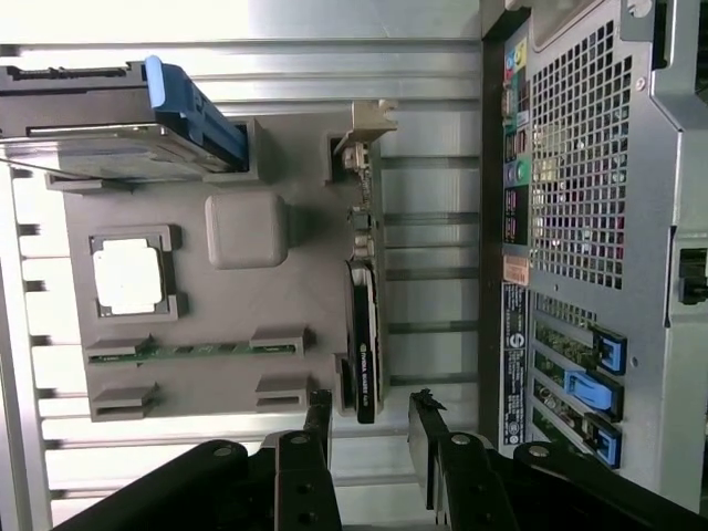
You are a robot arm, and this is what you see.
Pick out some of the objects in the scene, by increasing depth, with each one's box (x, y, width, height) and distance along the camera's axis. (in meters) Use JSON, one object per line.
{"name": "hard drive", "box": [0, 56, 248, 127], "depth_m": 0.149}
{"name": "green RAM stick", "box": [90, 342, 205, 21], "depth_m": 0.291}

